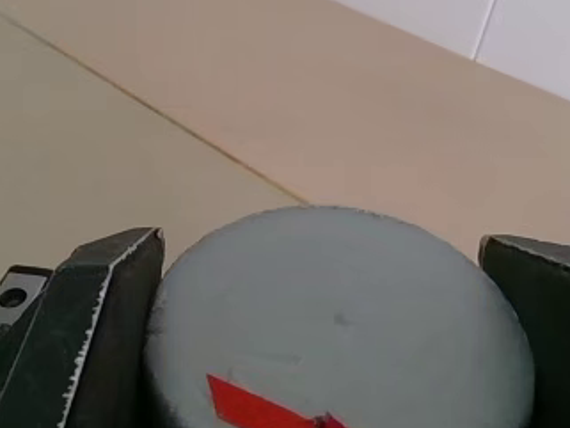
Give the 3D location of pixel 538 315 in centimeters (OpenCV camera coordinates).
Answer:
(3.0, 1.2, 8.6)

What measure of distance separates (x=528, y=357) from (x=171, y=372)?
0.137 ft

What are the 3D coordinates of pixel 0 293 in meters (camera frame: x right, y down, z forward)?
(-0.069, 0.019, 0.169)

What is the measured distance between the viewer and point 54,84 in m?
0.50

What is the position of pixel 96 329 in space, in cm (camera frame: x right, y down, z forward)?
(-1.8, 1.1, 6.8)

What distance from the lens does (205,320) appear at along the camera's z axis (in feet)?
0.27

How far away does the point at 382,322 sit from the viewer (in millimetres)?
85

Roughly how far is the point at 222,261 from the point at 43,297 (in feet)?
0.08

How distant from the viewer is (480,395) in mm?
78

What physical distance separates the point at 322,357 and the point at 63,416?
3.1cm

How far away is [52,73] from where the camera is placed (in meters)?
0.52

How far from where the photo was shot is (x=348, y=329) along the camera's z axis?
0.08 metres

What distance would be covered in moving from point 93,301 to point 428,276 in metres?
0.04

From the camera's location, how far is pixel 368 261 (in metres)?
0.09

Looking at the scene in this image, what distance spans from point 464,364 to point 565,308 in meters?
0.01

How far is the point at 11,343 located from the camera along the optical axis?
0.07m

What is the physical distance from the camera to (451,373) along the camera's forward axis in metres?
0.08
